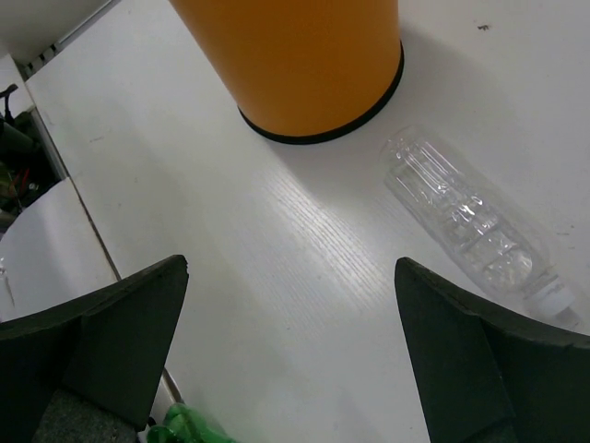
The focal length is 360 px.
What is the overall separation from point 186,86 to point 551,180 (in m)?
0.496

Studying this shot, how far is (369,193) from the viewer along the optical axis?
40.5cm

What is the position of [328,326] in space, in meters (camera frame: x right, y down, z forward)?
(0.026, 0.108, 0.366)

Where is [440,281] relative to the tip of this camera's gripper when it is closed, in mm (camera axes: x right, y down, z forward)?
(48, 1, -37)

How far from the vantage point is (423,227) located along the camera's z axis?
1.229 ft

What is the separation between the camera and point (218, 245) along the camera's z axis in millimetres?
434

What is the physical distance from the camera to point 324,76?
14.32 inches

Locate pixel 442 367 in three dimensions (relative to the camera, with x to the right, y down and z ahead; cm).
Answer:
(3.8, 4.1, 9.8)

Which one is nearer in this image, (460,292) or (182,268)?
(460,292)

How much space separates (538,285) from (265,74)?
309mm

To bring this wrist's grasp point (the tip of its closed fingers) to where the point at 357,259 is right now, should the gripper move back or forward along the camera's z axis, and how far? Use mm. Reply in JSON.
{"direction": "forward", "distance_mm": 233}

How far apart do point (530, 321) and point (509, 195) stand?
0.324 metres

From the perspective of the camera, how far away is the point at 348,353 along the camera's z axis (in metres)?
0.352

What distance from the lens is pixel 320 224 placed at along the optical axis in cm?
40.8

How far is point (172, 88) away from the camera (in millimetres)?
558

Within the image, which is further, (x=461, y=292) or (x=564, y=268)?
(x=564, y=268)

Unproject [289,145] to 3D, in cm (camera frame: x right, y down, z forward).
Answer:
(-1.7, -9.3, 45.8)

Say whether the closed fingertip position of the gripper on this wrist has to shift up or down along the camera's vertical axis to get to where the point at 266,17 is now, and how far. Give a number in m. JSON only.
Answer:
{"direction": "up", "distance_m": 0.184}

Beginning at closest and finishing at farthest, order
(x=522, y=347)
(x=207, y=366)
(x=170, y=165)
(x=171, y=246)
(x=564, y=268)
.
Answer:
(x=522, y=347)
(x=564, y=268)
(x=207, y=366)
(x=171, y=246)
(x=170, y=165)

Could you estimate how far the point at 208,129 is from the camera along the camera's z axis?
50.6 centimetres

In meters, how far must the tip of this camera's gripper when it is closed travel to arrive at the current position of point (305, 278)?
0.245

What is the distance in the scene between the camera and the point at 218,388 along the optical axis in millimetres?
373

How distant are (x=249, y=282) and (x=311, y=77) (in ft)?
0.748

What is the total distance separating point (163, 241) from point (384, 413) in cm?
32.1

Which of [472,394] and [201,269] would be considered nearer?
[472,394]

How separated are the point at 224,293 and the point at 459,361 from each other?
35.0 cm

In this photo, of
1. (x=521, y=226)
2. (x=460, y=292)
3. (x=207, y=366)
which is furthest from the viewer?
(x=207, y=366)
